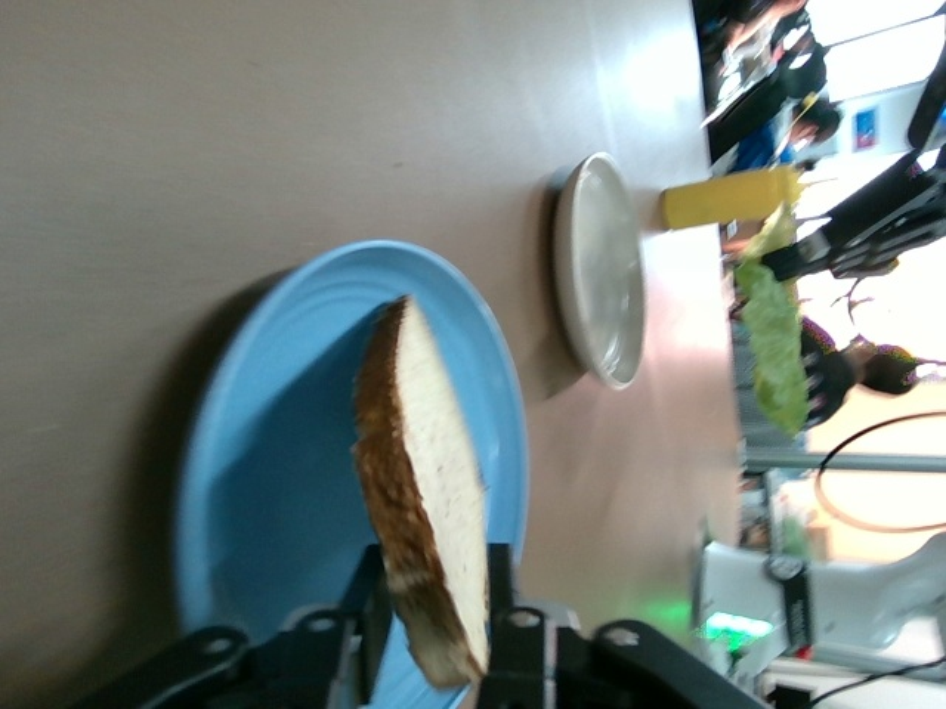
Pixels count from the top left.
Prompt: Is the cream plate at (599,269) rightward of where the gripper currently is? Reply YES or NO.
Response: YES

Prompt: Are the gripper and the blue plate at (274,531) aligned to within 40 millimetres? Reply YES or NO.
Response: NO

Prompt: how far should the hand go to the side and up or down to be in front of the bread slice
Response: Left 6 millimetres, up 37 millimetres

